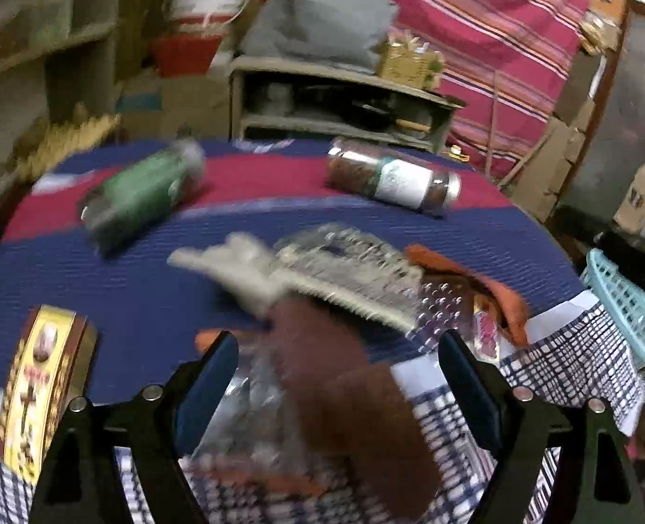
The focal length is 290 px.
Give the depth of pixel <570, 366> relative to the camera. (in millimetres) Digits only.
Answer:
189
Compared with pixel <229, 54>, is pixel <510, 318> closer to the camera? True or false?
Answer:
true
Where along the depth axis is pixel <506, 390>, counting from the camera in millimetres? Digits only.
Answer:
68
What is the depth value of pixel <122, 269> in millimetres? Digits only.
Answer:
197
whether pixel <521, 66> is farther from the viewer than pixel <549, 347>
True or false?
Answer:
true
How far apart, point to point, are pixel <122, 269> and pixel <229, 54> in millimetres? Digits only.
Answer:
976
